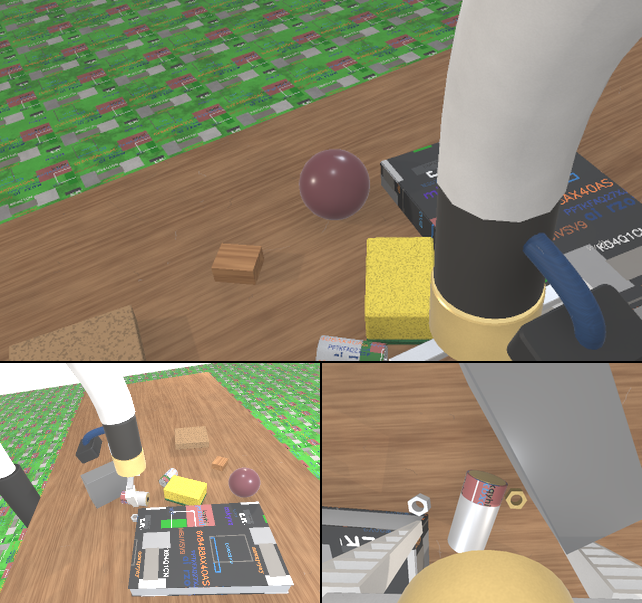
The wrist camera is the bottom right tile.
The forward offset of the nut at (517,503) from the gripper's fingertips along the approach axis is 2.7 cm.
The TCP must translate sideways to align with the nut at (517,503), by 2.5 cm to the right.
